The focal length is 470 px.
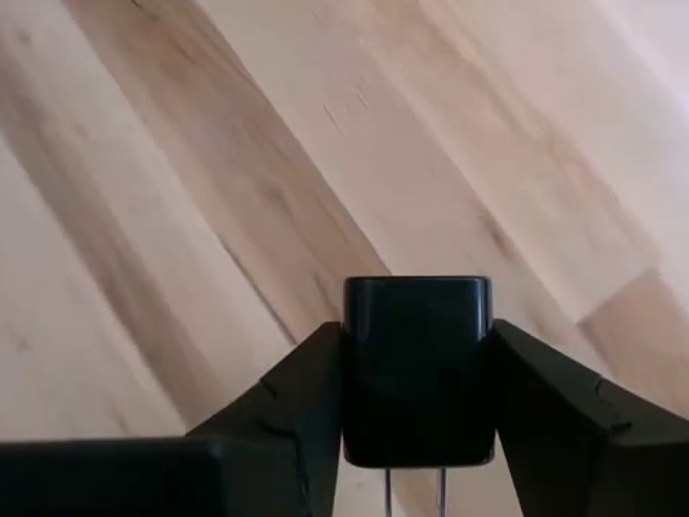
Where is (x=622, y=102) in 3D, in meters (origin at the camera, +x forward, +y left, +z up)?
(0.176, -0.111, 0.062)

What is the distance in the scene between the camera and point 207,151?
180 millimetres

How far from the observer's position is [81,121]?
0.184 m

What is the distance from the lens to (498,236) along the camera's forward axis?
16.9 cm

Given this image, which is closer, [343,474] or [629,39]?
[343,474]

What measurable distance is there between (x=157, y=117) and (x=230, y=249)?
0.060m

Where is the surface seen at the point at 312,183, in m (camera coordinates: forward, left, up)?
(0.176, 0.012, 0.028)

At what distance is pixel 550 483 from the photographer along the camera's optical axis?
0.229 ft

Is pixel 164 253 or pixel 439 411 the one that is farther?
pixel 164 253

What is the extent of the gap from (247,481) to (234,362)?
128mm

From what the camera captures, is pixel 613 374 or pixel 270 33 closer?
pixel 613 374

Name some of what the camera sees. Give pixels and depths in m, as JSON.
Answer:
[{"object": "black block", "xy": [418, 365], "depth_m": 0.096}]

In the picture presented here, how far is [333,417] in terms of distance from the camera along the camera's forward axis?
0.271 ft

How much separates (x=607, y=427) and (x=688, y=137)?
169 millimetres

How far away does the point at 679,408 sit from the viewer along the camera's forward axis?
15.7 centimetres

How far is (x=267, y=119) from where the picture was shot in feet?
0.593

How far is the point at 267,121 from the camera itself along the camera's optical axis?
181 mm

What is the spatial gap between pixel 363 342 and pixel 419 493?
8.9 centimetres
